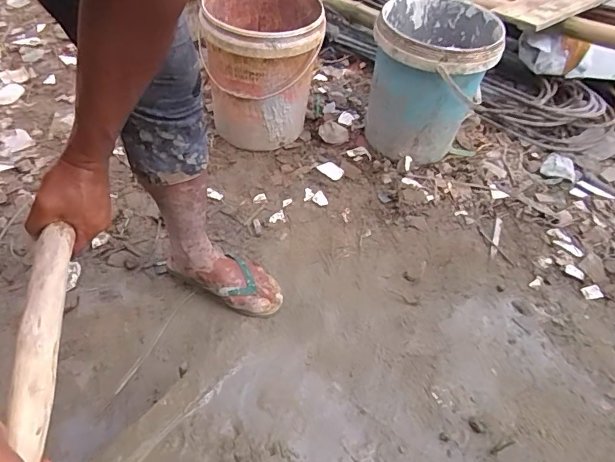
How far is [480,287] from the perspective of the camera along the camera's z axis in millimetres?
1022

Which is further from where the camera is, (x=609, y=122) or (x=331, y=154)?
(x=609, y=122)

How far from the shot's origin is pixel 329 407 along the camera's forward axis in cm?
67.7

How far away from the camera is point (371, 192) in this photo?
1.21m

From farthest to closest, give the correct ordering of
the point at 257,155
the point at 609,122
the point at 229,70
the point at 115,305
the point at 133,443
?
the point at 609,122, the point at 257,155, the point at 229,70, the point at 115,305, the point at 133,443

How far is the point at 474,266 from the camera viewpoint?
105.5cm

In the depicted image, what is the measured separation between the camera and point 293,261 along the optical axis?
1.03m

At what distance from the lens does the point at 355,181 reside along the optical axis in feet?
4.04

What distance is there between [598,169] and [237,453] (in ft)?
4.34

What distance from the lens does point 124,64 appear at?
44.4cm

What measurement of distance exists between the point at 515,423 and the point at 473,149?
30.64 inches

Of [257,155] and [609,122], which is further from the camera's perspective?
[609,122]

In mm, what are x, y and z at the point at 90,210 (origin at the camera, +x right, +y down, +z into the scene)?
(-248, -24, 516)

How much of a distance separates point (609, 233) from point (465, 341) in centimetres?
54.4

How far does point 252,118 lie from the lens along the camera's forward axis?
1198mm

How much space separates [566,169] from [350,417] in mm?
1009

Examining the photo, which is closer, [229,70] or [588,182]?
[229,70]

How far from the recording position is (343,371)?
2.782ft

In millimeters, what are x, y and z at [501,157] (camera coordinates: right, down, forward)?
(558, -213, 1337)

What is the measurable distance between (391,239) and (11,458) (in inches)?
34.31

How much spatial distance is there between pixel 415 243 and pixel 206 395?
0.61m

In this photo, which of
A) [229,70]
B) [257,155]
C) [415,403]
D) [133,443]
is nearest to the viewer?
[133,443]

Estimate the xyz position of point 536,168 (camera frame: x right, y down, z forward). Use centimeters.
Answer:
(64.1, -17.8, 130.7)
